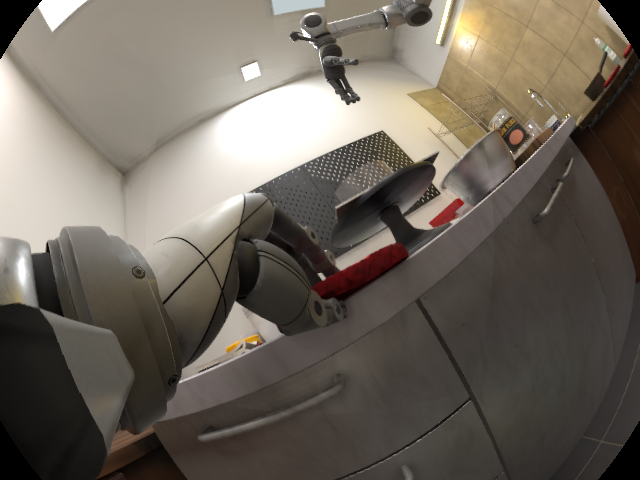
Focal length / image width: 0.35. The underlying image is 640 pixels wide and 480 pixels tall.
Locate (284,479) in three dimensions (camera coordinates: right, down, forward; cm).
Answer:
(-4.9, 32.9, 17.2)

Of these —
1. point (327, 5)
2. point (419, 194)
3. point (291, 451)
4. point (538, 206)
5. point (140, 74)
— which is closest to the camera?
point (291, 451)

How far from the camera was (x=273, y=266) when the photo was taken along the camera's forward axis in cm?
8.8

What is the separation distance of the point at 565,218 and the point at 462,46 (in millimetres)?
1699

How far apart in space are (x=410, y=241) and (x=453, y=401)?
0.301m

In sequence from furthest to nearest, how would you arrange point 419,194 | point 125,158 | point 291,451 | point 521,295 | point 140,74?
point 125,158
point 140,74
point 419,194
point 521,295
point 291,451

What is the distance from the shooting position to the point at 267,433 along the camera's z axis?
7.92 inches

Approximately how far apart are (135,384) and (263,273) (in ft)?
0.202

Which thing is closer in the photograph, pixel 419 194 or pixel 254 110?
pixel 419 194

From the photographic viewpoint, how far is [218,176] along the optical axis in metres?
1.228

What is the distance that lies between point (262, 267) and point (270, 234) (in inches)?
3.28

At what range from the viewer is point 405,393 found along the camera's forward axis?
0.703ft

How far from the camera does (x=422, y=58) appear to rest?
4.598 feet

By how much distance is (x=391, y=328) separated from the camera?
0.244 m

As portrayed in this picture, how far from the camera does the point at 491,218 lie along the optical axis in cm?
21.5

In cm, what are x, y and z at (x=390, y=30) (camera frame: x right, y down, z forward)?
(67.9, -201.8, 137.1)

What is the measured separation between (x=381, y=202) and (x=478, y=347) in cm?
30.5

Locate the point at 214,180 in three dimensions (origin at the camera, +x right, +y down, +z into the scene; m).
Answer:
(-0.647, -0.365, 1.219)

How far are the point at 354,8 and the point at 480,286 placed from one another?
2.114m

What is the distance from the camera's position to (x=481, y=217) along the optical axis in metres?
0.216

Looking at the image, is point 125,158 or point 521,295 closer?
point 521,295

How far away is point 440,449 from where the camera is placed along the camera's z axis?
0.576ft

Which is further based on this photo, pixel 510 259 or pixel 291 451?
pixel 510 259
